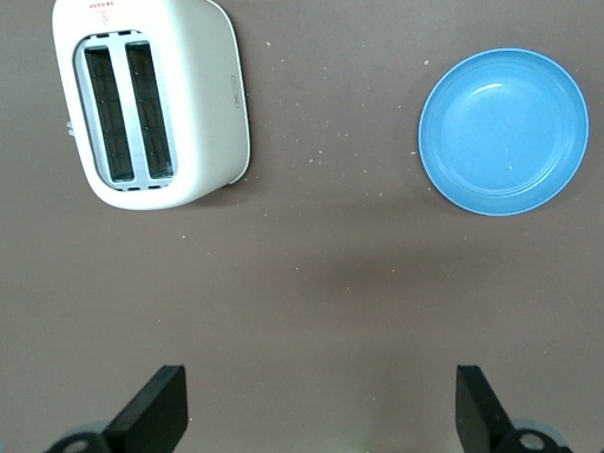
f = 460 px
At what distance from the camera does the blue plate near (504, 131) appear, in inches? About 22.0 in.
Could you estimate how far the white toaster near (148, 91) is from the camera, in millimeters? About 447 mm.
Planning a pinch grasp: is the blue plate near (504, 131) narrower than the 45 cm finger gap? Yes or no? Yes.
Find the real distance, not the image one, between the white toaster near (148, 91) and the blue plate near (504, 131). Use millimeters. About 404 mm.
